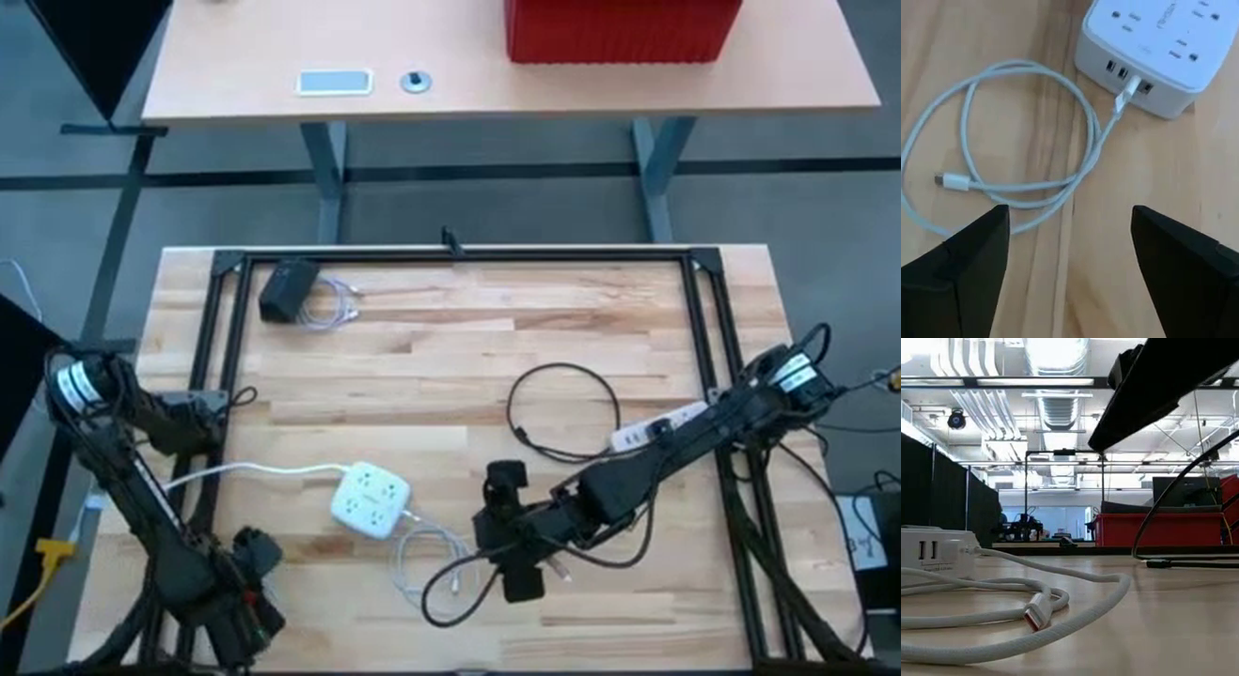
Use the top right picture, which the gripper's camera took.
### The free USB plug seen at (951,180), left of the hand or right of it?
left

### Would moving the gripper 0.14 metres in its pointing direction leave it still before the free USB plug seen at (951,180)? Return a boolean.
false

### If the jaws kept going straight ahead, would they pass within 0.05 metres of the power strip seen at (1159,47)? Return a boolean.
false

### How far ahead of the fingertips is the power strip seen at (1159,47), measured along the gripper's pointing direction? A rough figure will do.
0.13 metres

